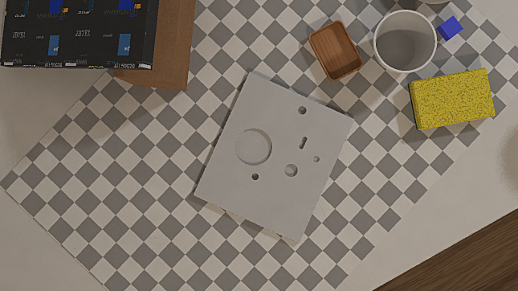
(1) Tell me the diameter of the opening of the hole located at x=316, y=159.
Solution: 0.3 in
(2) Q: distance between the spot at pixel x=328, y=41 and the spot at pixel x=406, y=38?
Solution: 3.8 in
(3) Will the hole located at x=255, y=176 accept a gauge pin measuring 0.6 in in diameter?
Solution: No
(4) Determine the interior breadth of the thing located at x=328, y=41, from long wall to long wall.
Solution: 1.7 in
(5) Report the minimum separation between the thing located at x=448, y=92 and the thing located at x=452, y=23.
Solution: 1.7 in
